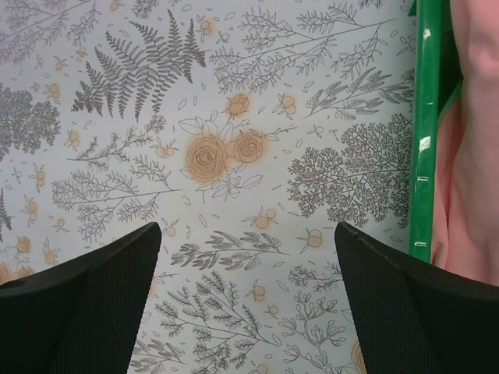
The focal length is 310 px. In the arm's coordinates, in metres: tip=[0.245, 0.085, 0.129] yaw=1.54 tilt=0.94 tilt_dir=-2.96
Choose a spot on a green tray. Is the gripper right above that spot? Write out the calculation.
Green tray: pixel (435, 43)
Going straight down, the gripper lands at: (286, 217)
Error right in the image: about 0.098 m
Error up in the image: about 0.107 m
Image right, in the arm's axes = (cos(yaw), sin(yaw)) = (cos(1.54), sin(1.54)) = (0.031, 1.000)
Image up, in the arm's axes = (-sin(yaw), cos(yaw)) = (-1.000, 0.031)
Move = error right * image right + error up * image up = 0.098 * (0.031, 1.000) + 0.107 * (-1.000, 0.031) = (-0.104, 0.101) m
Target = tip + move = (0.245, 0.085) + (-0.104, 0.101) = (0.141, 0.186) m
Distance to move = sqrt((-0.104)^2 + 0.101^2) = 0.145 m
Lined up (within 0.02 m)? 0.145 >= 0.02, so no
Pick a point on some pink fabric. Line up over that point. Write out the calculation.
Pink fabric: pixel (465, 243)
Going straight down, the gripper lands at: (286, 217)
Error right in the image: about 0.112 m
Error up in the image: about -0.010 m
Image right, in the arm's axes = (cos(yaw), sin(yaw)) = (cos(1.54), sin(1.54)) = (0.031, 1.000)
Image up, in the arm's axes = (-sin(yaw), cos(yaw)) = (-1.000, 0.031)
Move = error right * image right + error up * image up = 0.112 * (0.031, 1.000) + (-0.010) * (-1.000, 0.031) = (0.013, 0.112) m
Target = tip + move = (0.245, 0.085) + (0.013, 0.112) = (0.258, 0.197) m
Distance to move = sqrt(0.013^2 + 0.112^2) = 0.113 m
Lined up to begin with (within 0.02 m)? 0.113 >= 0.02, so no
